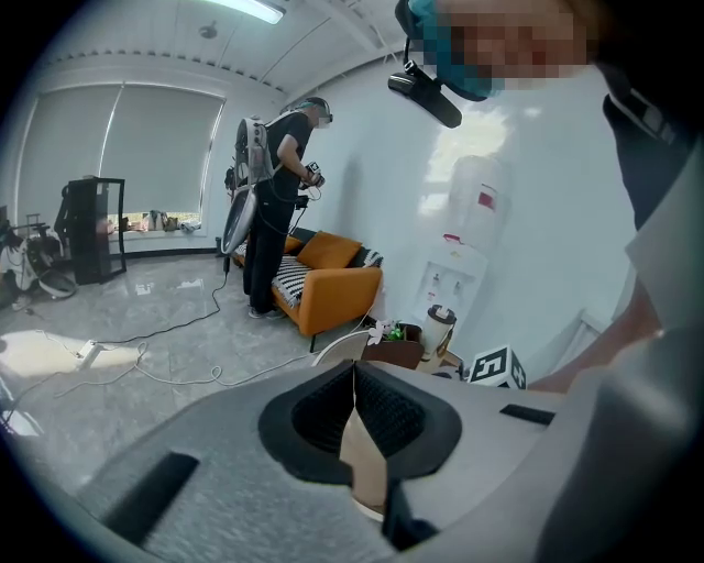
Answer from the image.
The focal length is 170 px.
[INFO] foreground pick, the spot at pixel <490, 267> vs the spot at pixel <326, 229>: the spot at pixel <490, 267>
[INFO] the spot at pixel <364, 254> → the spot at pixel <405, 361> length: 103 cm
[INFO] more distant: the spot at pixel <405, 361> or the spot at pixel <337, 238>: the spot at pixel <337, 238>
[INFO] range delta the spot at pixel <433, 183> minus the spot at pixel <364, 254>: -35 cm
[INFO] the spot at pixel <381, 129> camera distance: 117 cm
